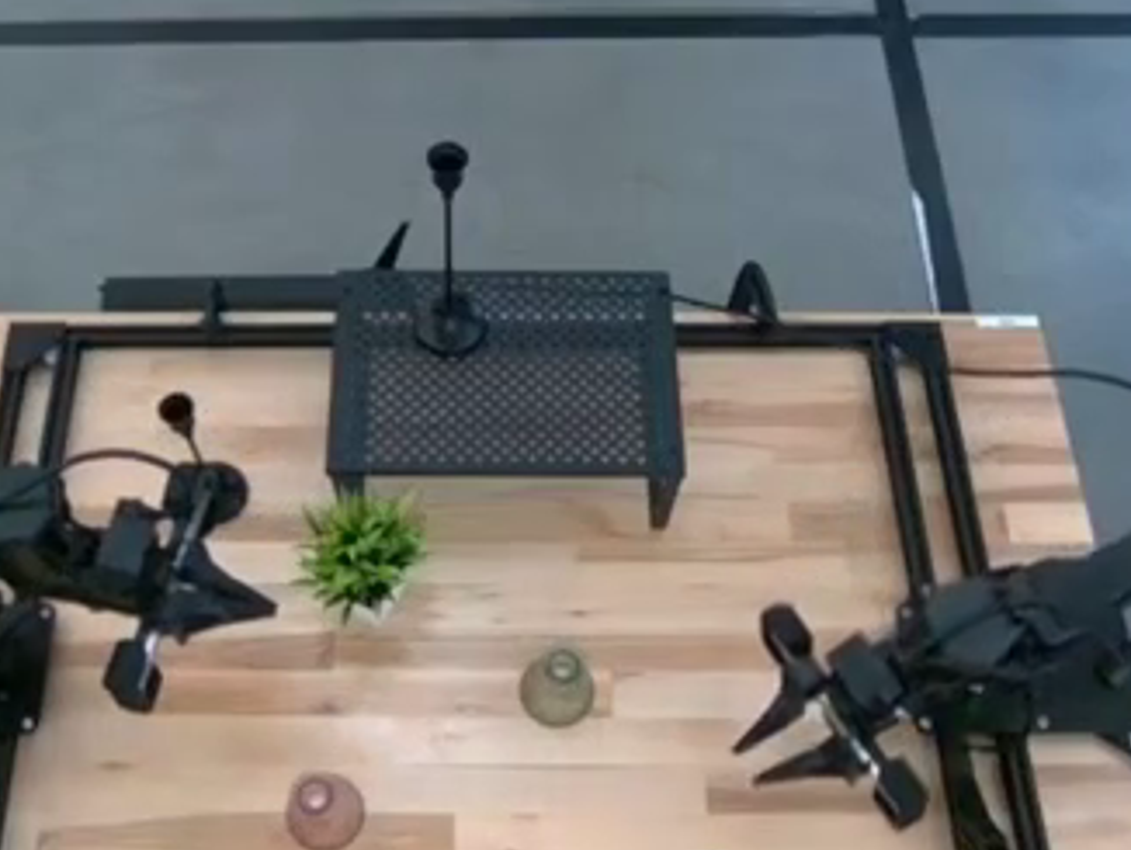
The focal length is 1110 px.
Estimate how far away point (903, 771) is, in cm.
80.3
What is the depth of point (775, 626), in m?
0.882
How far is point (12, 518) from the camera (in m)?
0.762
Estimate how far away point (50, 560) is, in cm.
82.0
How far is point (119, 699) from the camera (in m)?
0.773
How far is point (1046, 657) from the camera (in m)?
0.820
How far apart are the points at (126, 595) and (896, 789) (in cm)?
57.6
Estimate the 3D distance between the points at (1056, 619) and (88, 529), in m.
0.716
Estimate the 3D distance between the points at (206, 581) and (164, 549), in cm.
4.9
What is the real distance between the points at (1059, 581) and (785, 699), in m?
0.225
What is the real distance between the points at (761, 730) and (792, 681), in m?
0.045
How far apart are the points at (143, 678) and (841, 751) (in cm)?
52.5
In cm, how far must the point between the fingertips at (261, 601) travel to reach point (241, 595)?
1.6
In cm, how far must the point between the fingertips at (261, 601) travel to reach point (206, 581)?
4.3
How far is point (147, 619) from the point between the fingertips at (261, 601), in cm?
8.2
